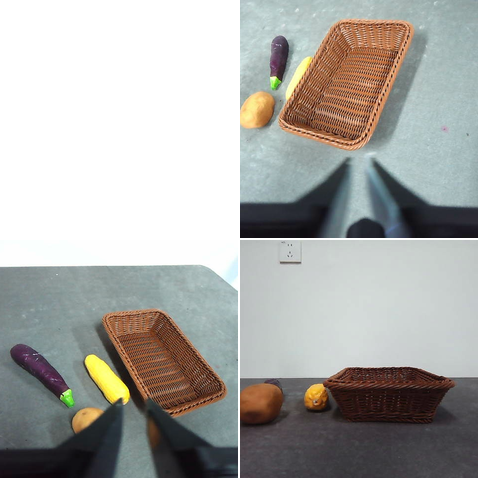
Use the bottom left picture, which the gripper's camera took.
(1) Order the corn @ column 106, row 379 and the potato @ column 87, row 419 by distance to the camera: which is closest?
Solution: The potato.
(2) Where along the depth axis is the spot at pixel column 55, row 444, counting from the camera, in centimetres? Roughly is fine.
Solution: 38 cm.
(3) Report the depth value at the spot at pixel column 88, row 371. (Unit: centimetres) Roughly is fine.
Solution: 50 cm.
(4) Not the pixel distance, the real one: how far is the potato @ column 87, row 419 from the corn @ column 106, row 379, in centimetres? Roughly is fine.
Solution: 10 cm.
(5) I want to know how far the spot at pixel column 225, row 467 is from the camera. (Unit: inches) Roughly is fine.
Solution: 2 in.
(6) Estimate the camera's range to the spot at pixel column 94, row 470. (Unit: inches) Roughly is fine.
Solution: 3 in.
